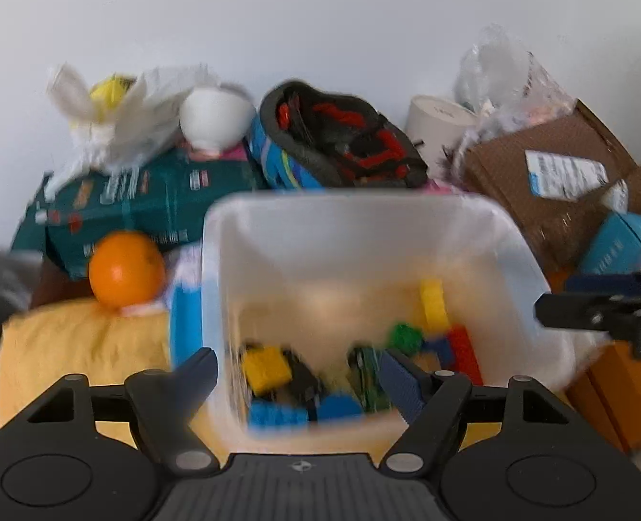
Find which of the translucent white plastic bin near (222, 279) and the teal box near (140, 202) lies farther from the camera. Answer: The teal box
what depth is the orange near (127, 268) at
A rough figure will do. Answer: About 13 inches
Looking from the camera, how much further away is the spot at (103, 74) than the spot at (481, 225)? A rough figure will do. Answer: About 2 inches
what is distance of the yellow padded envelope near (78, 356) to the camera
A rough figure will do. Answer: About 11 inches
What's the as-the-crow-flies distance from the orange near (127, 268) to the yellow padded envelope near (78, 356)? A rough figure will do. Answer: About 4 inches
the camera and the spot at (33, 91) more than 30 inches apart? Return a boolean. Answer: False
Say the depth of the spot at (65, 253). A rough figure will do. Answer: About 14 inches
